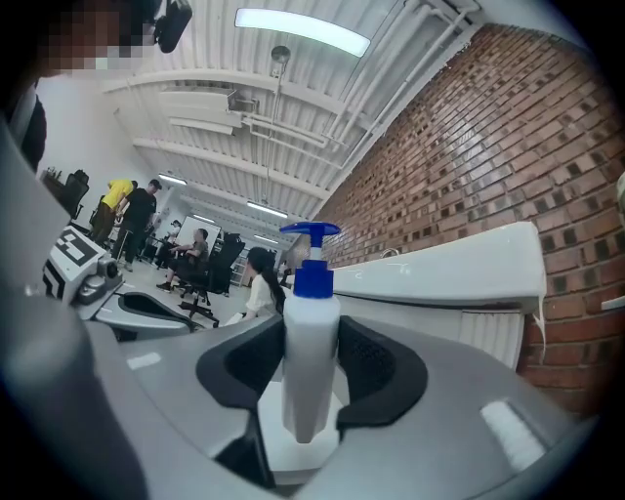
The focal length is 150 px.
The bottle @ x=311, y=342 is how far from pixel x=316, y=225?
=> 0.083 meters.
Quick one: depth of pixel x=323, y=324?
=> 0.095 meters.
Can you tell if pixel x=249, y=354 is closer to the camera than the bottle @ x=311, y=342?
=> Yes.
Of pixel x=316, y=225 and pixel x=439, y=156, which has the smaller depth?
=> Pixel x=316, y=225.
